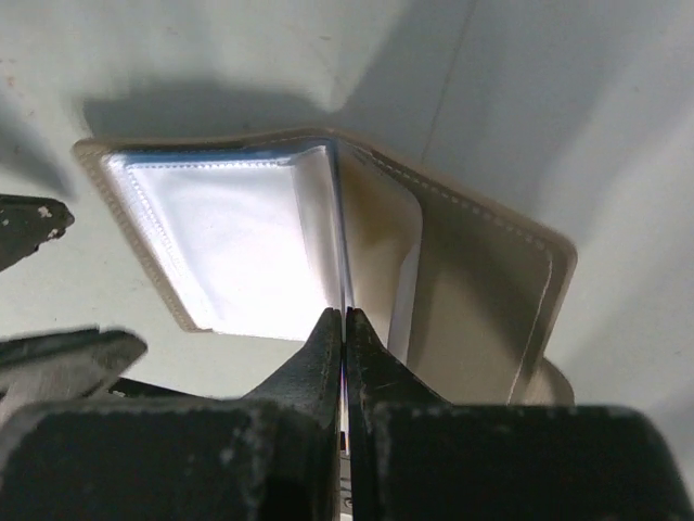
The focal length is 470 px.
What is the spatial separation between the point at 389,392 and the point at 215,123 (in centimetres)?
10.0

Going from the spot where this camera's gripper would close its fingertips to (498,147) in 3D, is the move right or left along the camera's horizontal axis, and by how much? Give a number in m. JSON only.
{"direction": "right", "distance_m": 0.044}

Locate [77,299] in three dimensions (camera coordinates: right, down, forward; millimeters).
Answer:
(-129, 19, 222)

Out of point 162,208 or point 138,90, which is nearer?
point 138,90

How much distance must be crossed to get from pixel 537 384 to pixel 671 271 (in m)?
0.075

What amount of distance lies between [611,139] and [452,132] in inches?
1.67

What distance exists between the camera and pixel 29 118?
150 millimetres

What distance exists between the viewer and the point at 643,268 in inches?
6.17

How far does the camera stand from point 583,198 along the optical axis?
14.1 cm

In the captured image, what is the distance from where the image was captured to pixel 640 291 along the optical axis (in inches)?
6.48

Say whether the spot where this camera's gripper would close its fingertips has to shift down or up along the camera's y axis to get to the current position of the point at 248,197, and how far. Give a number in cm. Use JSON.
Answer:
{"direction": "up", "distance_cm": 3.9}

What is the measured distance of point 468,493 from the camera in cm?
3.1

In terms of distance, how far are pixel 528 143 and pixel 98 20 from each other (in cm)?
12.2

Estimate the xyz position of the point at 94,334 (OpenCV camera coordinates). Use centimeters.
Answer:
(-7.0, 2.1, 12.9)

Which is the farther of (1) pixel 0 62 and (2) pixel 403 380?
(1) pixel 0 62

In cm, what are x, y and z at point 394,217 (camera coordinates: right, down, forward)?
(1.5, -1.3, 14.7)

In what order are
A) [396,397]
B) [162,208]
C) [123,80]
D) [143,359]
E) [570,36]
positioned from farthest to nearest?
[143,359], [162,208], [123,80], [570,36], [396,397]

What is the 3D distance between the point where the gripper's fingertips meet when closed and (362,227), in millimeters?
29

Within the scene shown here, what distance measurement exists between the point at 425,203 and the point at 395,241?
1.6cm

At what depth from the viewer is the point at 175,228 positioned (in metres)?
0.171

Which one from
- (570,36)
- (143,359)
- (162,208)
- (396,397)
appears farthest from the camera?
(143,359)

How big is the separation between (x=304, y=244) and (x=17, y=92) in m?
0.102

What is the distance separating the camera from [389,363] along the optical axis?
0.322ft

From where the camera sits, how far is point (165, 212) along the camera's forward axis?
166 mm

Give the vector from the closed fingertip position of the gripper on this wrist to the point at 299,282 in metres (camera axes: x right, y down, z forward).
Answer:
(-0.018, -0.009, 0.031)

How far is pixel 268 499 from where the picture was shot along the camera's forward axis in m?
0.031

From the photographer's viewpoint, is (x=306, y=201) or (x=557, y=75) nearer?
(x=557, y=75)
